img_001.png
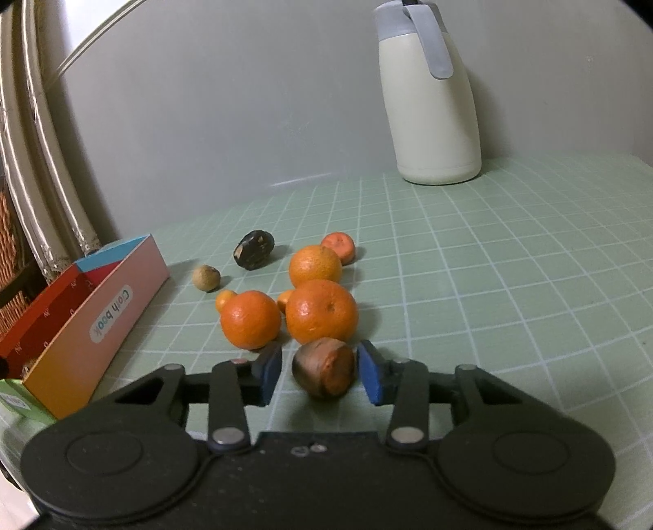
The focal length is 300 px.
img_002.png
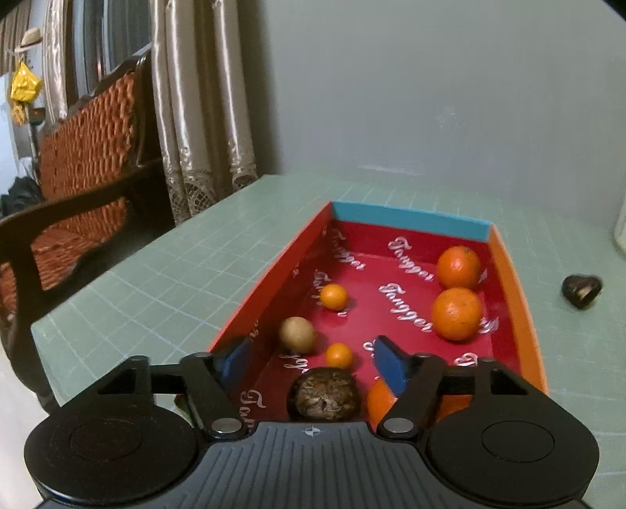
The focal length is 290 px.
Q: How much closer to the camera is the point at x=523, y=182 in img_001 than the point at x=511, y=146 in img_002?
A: 6.7 cm.
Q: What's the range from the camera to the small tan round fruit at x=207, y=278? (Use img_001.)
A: 27.6 cm.
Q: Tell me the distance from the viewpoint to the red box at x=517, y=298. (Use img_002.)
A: 16.1 cm.
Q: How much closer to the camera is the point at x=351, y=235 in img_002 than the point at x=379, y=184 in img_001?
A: 13.8 cm.
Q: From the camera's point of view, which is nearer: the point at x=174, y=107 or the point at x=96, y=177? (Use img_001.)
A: The point at x=174, y=107.
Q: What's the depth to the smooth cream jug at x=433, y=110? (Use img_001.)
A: 31.7 cm.
